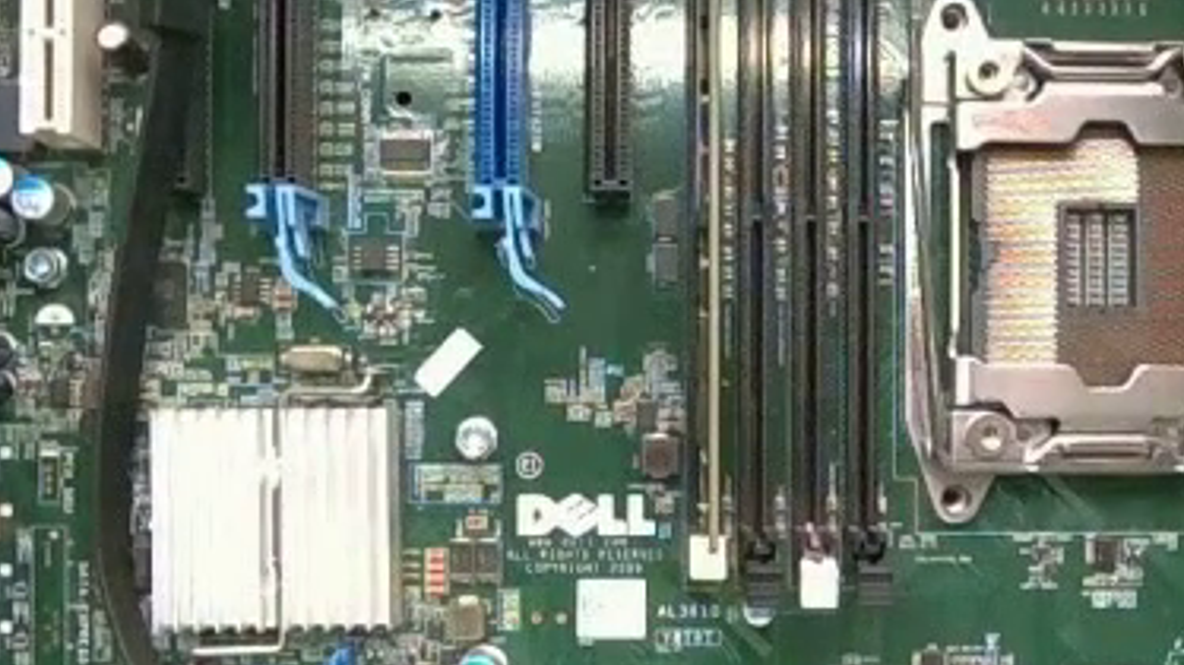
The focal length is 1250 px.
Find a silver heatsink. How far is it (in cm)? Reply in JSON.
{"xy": [277, 498], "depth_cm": 23.1}
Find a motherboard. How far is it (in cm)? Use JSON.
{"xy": [856, 213], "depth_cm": 23.9}
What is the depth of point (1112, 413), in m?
0.239
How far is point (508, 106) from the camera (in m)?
0.231
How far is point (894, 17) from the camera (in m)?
0.244
